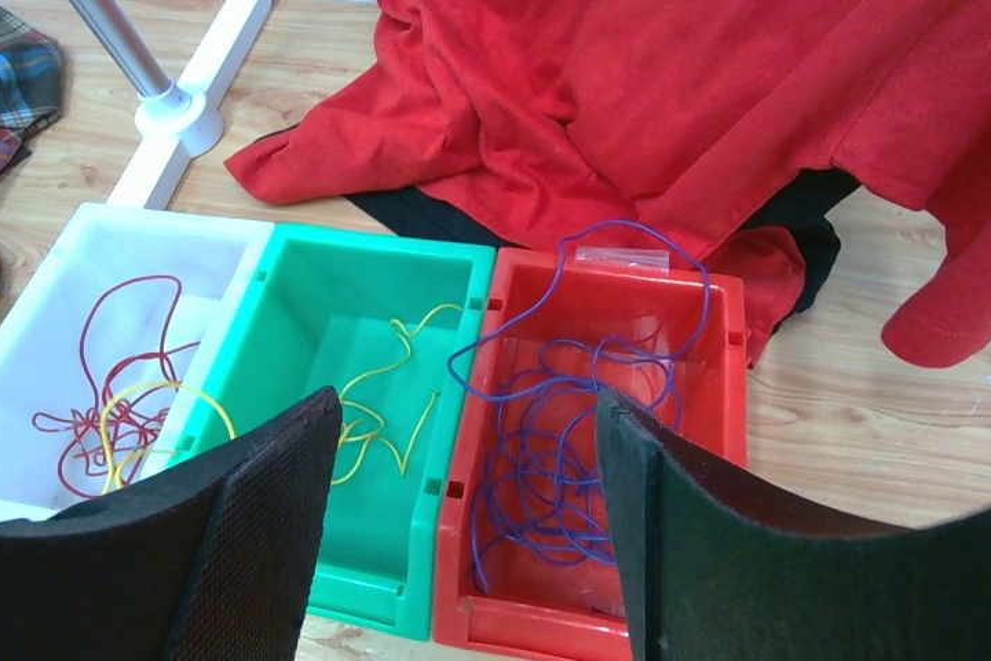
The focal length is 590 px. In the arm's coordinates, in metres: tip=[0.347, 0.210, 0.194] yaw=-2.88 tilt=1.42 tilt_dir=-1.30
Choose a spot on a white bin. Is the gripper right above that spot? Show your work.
White bin: at (119, 244)
Where the gripper would land: (506, 546)
Offset right in the image ≈ -0.217 m
Offset up in the image ≈ 0.153 m
Image right, in the arm's axes = (cos(yaw), sin(yaw)) = (cos(-2.88), sin(-2.88)) = (-0.966, -0.259)
Image up, in the arm's axes = (-sin(yaw), cos(yaw)) = (0.259, -0.966)
Move = offset right * image right + offset up * image up = -0.217 * (-0.966, -0.259) + 0.153 * (0.259, -0.966) = (0.249, -0.092) m
New position = tip + move = (0.347, 0.210) + (0.249, -0.092) = (0.596, 0.118) m
Distance to move = sqrt(0.249^2 + (-0.092)^2) = 0.265 m
Lined up (within 0.02 m)? 0.265 >= 0.02, so no
